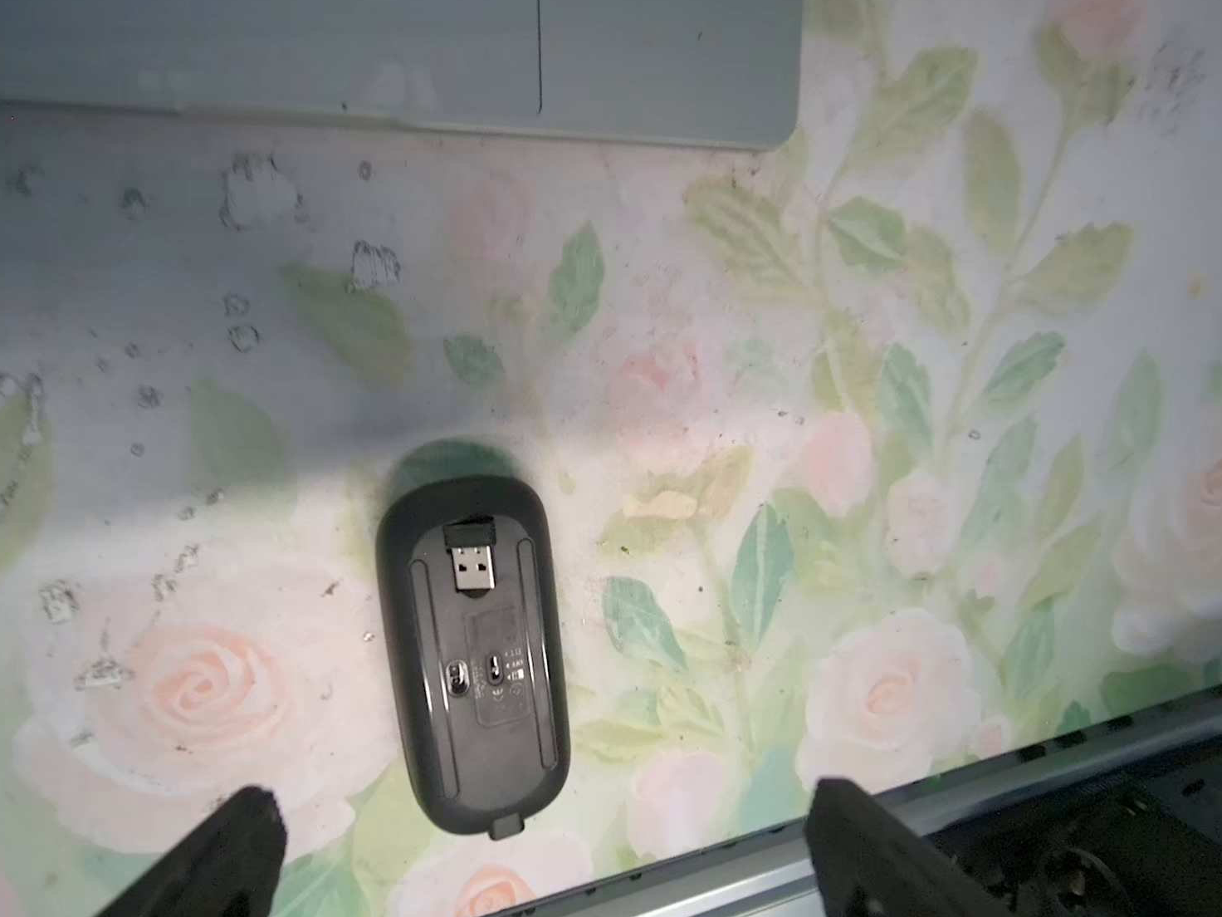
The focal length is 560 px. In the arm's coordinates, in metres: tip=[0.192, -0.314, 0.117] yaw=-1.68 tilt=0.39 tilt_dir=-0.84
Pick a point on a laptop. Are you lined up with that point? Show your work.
Laptop: pixel (282, 18)
Spot straight below the gripper: (476, 598)
Offset right in the image ~ -0.045 m
Offset up in the image ~ 0.149 m
Image right, in the arm's axes = (cos(yaw), sin(yaw)) = (cos(-1.68), sin(-1.68)) = (-0.109, -0.994)
Image up, in the arm's axes = (-sin(yaw), cos(yaw)) = (0.994, -0.109)
Move = offset right * image right + offset up * image up = -0.045 * (-0.109, -0.994) + 0.149 * (0.994, -0.109) = (0.153, 0.028) m
Goal = tip + move = (0.192, -0.314) + (0.153, 0.028) = (0.345, -0.286) m
Distance to move = sqrt(0.153**2 + 0.028**2) = 0.156 m
Lined up (within 0.02 m)? 0.156 >= 0.02, so no
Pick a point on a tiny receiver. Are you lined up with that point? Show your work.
Tiny receiver: pixel (472, 566)
Spot straight below the gripper: (476, 598)
Offset right in the image ~ -0.001 m
Offset up in the image ~ 0.010 m
Image right, in the arm's axes = (cos(yaw), sin(yaw)) = (cos(-1.68), sin(-1.68)) = (-0.109, -0.994)
Image up, in the arm's axes = (-sin(yaw), cos(yaw)) = (0.994, -0.109)
Move = offset right * image right + offset up * image up = -0.001 * (-0.109, -0.994) + 0.010 * (0.994, -0.109) = (0.010, 0.000) m
Goal = tip + move = (0.192, -0.314) + (0.010, 0.000) = (0.202, -0.314) m
Distance to move = sqrt(0.010**2 + 0.000**2) = 0.010 m
Lined up (within 0.02 m)? 0.010 < 0.02, so yes
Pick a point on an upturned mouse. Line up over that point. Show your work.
Upturned mouse: pixel (483, 718)
Spot straight below the gripper: (476, 598)
Offset right in the image ~ 0.001 m
Offset up in the image ~ -0.037 m
Image right, in the arm's axes = (cos(yaw), sin(yaw)) = (cos(-1.68), sin(-1.68)) = (-0.109, -0.994)
Image up, in the arm's axes = (-sin(yaw), cos(yaw)) = (0.994, -0.109)
Move = offset right * image right + offset up * image up = 0.001 * (-0.109, -0.994) + (-0.037) * (0.994, -0.109) = (-0.037, 0.003) m
Goal = tip + move = (0.192, -0.314) + (-0.037, 0.003) = (0.155, -0.311) m
Distance to move = sqrt((-0.037)**2 + 0.003**2) = 0.037 m
Lined up before moving (within 0.02 m)? 0.037 >= 0.02, so no
